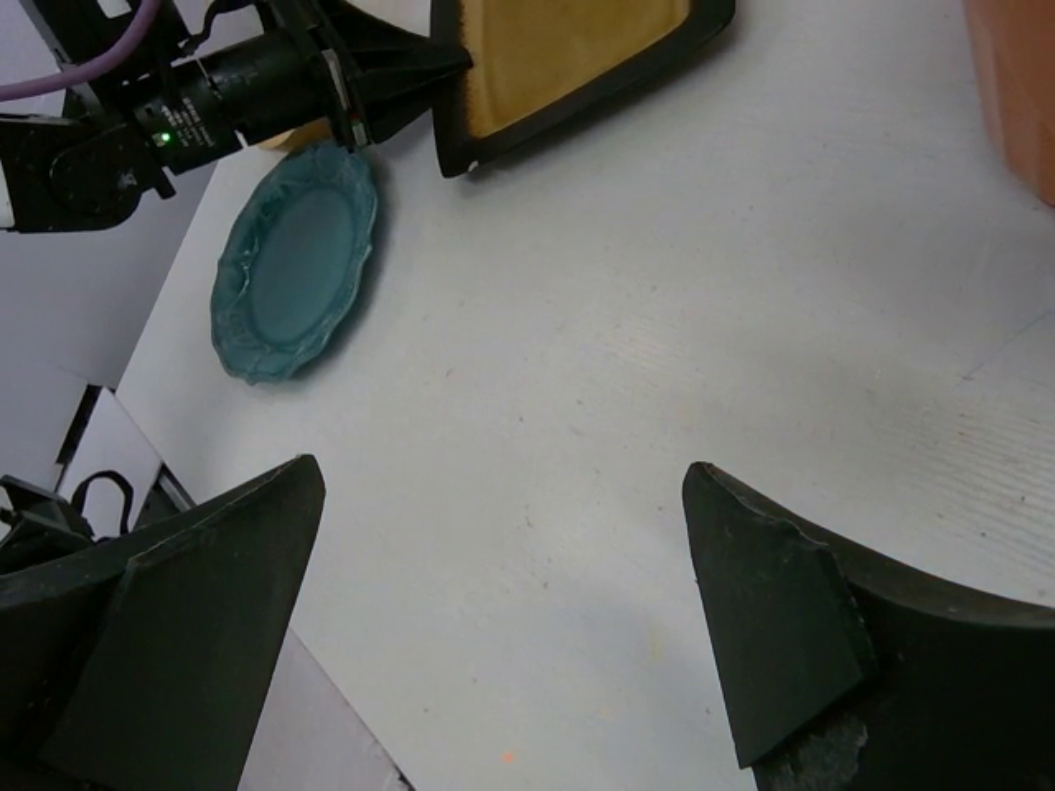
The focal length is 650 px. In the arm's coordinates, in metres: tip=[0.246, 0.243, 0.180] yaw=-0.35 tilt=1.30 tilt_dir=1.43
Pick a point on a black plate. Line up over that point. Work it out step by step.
Black plate: at (459, 149)
Going straight down, the gripper lands at: (734, 548)
Error right in the image ~ -0.137 m
Error up in the image ~ 0.250 m
Image right, in the arm's axes = (cos(yaw), sin(yaw)) = (cos(-0.35), sin(-0.35)) = (0.939, -0.343)
Image up, in the arm's axes = (-sin(yaw), cos(yaw)) = (0.343, 0.939)
Move = error right * image right + error up * image up = -0.137 * (0.939, -0.343) + 0.250 * (0.343, 0.939) = (-0.043, 0.282) m
New position = tip + move = (0.246, 0.243) + (-0.043, 0.282) = (0.203, 0.525) m
Distance to move = sqrt((-0.043)**2 + 0.282**2) = 0.285 m
Lined up before moving (within 0.02 m)? 0.285 >= 0.02, so no
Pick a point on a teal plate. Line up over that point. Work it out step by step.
Teal plate: at (299, 248)
Going straight down, the gripper lands at: (734, 548)
Error right in the image ~ -0.323 m
Error up in the image ~ 0.258 m
Image right, in the arm's axes = (cos(yaw), sin(yaw)) = (cos(-0.35), sin(-0.35)) = (0.939, -0.343)
Image up, in the arm's axes = (-sin(yaw), cos(yaw)) = (0.343, 0.939)
Move = error right * image right + error up * image up = -0.323 * (0.939, -0.343) + 0.258 * (0.343, 0.939) = (-0.215, 0.353) m
New position = tip + move = (0.246, 0.243) + (-0.215, 0.353) = (0.031, 0.596) m
Distance to move = sqrt((-0.215)**2 + 0.353**2) = 0.413 m
Lined up before moving (within 0.02 m)? 0.413 >= 0.02, so no
